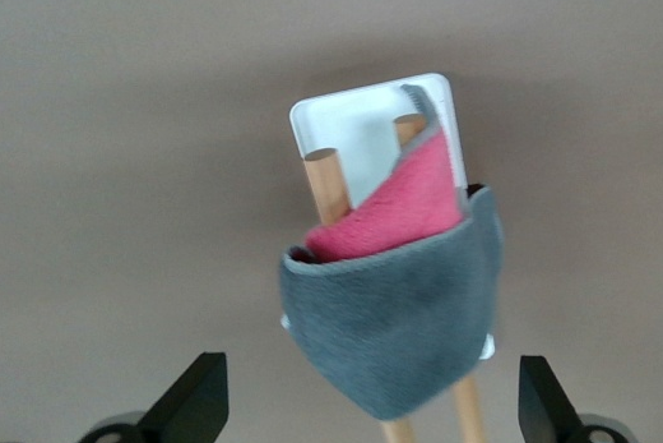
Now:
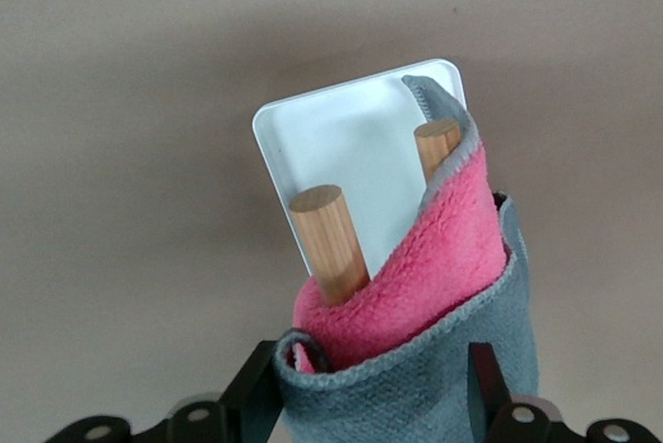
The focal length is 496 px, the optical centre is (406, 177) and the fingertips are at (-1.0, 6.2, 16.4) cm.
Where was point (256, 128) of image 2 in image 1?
[293, 117]
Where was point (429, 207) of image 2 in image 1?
[396, 168]
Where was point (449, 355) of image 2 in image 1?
[407, 275]
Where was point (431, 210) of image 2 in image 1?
[397, 170]
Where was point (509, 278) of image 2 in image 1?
[460, 232]
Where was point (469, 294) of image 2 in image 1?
[425, 234]
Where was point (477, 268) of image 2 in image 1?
[430, 217]
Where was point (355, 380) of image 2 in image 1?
[335, 272]
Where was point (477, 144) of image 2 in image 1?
[437, 132]
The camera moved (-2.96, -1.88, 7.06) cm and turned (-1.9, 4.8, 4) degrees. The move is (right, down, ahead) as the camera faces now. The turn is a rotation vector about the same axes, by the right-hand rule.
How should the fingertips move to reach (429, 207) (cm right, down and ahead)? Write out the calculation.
Match in image 1: (396, 168)
Lens distortion: small
Without the rotation = (396, 168) rotated by (1.9, -4.8, -4) degrees = (353, 154)
Shift in x = 353 − 429 = -76 px
Pixels from centre = 353 − 406 = -53 px
Depth = (focal length × move right − pixels from centre × move ahead) / shift = (496 × (-2.96) − (-53) × 7.06) / (-76) = (-1468.16 − (-374.18)) / (-76) = -1093.98 / (-76) = 14.4 cm
Right of the camera = (x − centre x) × depth / focal length = (429 − 406) × 14.4 / 496 = 0.7 cm
Down from the camera = (y − centre y) × depth / focal length = (207 − 177) × 14.4 / 496 = 0.9 cm
Offset = (right, down, depth) − fingertips = (0.7, 0.9, 14.4) − (-1.0, 6.2, 16.4) = (1.7, -5.3, -2.0) cm
If I closed now, would that point be between the fingertips? no
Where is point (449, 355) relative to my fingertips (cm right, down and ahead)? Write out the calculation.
Match in image 1: (407, 275)
Lens distortion: small
Without the rotation = (407, 275) rotated by (1.9, -4.8, -4) degrees = (372, 259)
Shift in y = 259 − 355 = -96 px
Pixels from centre = 259 − 177 = 82 px
Depth = (focal length × move down − pixels from centre × move ahead) / shift = (496 × (-1.88) − 82 × 7.06) / (-96) = (-932.48 − 578.92) / (-96) = -1511.4 / (-96) = 15.7 cm
Right of the camera = (x − centre x) × depth / focal length = (449 − 406) × 15.7 / 496 = 1.4 cm
Down from the camera = (y − centre y) × depth / focal length = (355 − 177) × 15.7 / 496 = 5.6 cm
Offset = (right, down, depth) − fingertips = (1.4, 5.6, 15.7) − (-1.0, 6.2, 16.4) = (2.4, -0.6, -0.7) cm
If I closed now, would that point be between the fingertips? maybe
